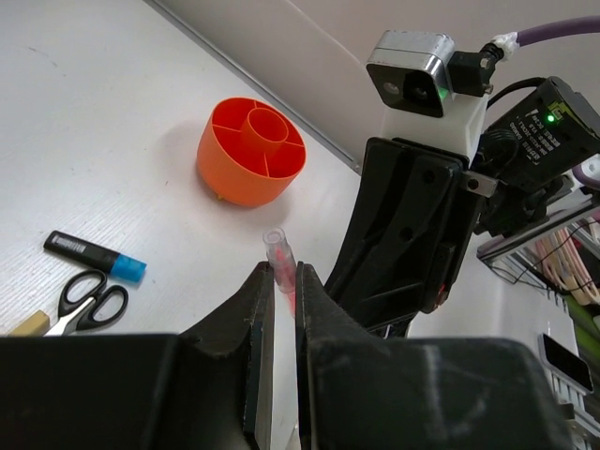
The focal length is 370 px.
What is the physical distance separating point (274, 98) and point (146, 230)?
0.43 meters

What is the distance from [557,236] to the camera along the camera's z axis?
944mm

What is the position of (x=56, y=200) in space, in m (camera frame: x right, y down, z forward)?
(-0.290, -0.036, 0.428)

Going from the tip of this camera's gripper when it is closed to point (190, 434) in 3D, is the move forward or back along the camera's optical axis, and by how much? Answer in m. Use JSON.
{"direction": "back", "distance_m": 0.108}

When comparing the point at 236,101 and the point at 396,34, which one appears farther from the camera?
the point at 236,101

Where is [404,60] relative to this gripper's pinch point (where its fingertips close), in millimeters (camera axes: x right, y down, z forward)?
(57, -101, 33)

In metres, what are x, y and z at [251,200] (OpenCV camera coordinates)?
(-0.074, -0.044, 0.531)

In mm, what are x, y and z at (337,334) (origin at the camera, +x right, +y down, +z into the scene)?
(7, 22, 77)

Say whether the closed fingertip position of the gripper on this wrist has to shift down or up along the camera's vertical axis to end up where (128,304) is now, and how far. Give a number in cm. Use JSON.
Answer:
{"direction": "down", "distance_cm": 6.7}

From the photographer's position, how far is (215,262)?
1.621 feet

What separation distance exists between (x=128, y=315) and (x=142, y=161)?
0.22 meters

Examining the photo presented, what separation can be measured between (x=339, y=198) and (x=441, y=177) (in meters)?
0.51

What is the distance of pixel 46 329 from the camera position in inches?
14.11

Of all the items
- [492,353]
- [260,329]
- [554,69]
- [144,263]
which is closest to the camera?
[492,353]

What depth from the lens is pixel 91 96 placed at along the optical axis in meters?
0.52

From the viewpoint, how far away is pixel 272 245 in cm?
13.2

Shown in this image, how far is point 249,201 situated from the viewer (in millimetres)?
533

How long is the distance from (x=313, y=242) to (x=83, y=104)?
392 millimetres

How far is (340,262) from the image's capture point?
0.21 m

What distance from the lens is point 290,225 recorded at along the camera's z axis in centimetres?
59.7

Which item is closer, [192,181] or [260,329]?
[260,329]

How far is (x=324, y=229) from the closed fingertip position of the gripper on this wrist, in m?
0.49

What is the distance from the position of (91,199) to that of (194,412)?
0.48 metres

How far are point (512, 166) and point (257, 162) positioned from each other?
1.132ft

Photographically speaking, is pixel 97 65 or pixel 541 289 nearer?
pixel 97 65

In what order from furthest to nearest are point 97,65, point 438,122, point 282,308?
point 97,65
point 282,308
point 438,122

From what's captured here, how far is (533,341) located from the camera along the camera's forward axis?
0.78m
